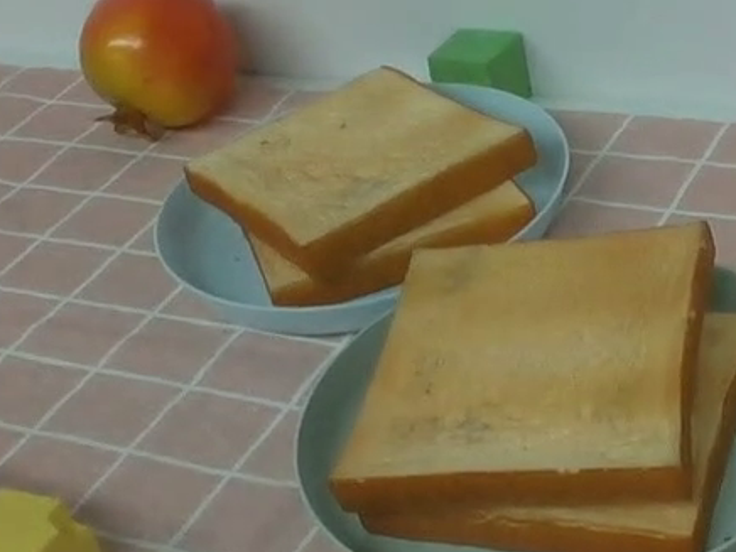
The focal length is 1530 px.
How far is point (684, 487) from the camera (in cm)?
46.0
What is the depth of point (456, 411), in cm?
50.2
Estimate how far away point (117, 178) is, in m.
0.766
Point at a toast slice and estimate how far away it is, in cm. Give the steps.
Pixel: (535, 368)
Edges: (373, 372), (695, 361)
Span in the image = √((695 − 373)² + (372 − 361)²) = 322 px
True span ≈ 11.2 cm
Depth = focal length × true span ÷ span in the image = 1530 × 11.2 ÷ 322 = 53.2 cm
